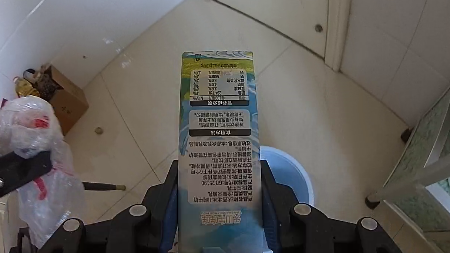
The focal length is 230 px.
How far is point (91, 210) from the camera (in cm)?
82.7
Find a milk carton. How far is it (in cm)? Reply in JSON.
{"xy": [218, 160], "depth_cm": 10.1}
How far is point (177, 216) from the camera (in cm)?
9.1
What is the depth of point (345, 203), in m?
0.59
